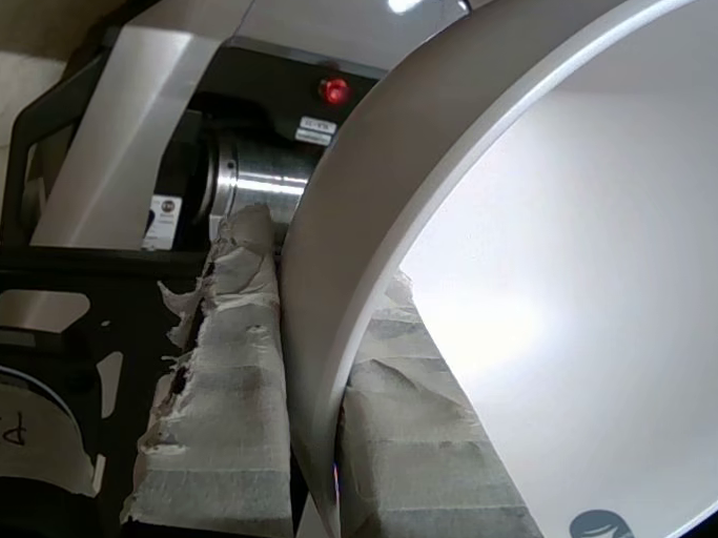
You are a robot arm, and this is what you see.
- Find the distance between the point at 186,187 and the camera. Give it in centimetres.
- Around 71.8 centimetres
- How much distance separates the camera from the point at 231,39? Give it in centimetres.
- Around 61.8 centimetres
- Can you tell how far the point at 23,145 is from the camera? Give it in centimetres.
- Around 59.4 centimetres
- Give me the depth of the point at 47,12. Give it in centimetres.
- Around 74.8 centimetres
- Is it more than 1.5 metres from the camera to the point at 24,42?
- No
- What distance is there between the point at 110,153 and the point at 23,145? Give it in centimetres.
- Around 8.1 centimetres
